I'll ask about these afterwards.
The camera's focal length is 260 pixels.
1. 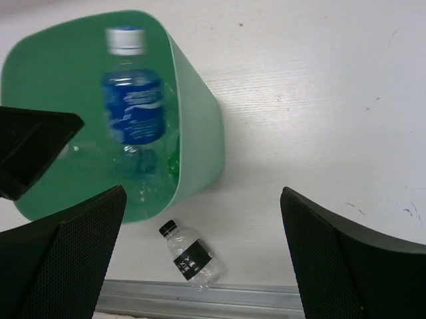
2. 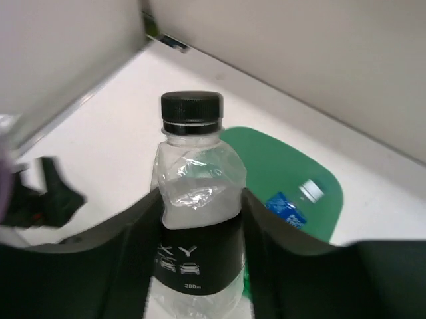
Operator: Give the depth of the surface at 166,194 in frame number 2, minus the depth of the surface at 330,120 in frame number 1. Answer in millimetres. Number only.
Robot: -309
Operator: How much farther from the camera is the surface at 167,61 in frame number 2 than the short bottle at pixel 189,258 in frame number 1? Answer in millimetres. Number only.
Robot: 357
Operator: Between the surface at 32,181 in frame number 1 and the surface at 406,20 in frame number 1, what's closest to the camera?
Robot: surface at 32,181 in frame number 1
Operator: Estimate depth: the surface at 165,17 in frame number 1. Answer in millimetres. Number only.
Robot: 505
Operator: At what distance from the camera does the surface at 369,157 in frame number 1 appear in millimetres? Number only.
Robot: 425
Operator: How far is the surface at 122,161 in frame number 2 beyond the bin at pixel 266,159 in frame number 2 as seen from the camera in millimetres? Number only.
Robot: 233
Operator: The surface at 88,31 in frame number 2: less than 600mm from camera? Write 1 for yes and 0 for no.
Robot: 0
